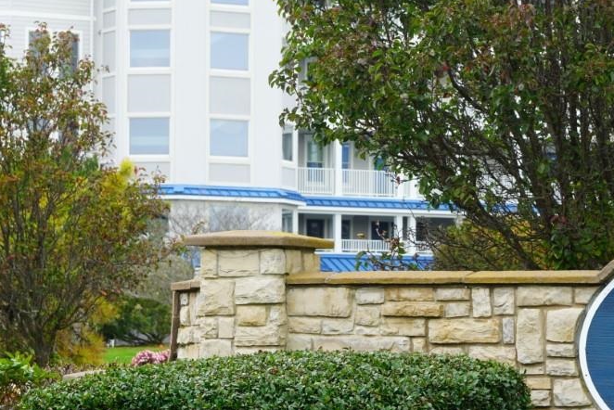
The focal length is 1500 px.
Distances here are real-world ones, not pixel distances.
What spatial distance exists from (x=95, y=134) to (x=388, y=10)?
8.23 metres

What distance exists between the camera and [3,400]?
36.2 feet

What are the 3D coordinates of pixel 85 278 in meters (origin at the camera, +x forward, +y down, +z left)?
(20.06, 0.98, 2.91)

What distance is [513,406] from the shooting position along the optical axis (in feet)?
28.6

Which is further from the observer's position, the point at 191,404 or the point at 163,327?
the point at 163,327

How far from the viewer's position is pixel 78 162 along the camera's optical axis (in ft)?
68.9

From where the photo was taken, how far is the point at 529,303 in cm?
945

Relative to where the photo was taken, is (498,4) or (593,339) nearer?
(593,339)

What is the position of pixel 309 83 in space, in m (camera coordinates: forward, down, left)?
(12.90, -1.04, -0.03)

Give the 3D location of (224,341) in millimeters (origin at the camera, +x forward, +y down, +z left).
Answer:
(10048, 915, 547)

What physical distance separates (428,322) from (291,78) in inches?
171

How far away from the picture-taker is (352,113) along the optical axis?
1249 cm

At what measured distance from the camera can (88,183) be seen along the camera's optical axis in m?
20.3

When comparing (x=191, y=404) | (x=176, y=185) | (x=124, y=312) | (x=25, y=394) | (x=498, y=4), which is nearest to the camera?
(x=191, y=404)

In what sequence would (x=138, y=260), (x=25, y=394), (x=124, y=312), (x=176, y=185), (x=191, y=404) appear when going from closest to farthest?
(x=191, y=404) → (x=25, y=394) → (x=138, y=260) → (x=124, y=312) → (x=176, y=185)

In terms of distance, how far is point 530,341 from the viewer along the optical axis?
371 inches

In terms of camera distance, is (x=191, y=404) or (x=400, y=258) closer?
(x=191, y=404)

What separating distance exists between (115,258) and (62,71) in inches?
110

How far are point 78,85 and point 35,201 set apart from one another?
6.45 ft

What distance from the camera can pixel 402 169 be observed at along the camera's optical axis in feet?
43.2

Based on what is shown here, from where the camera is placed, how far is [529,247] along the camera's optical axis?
13.6 meters

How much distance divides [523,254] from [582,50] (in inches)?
78.1

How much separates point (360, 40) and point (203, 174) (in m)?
33.1
